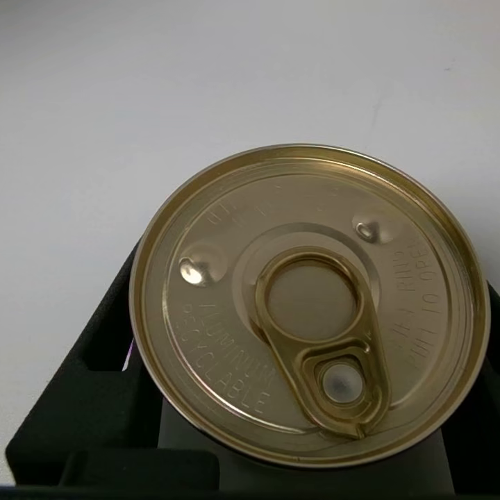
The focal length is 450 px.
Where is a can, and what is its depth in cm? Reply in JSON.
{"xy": [308, 296], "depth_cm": 9.2}
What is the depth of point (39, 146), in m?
0.164
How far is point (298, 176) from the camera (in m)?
0.106
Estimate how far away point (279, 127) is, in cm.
16.6
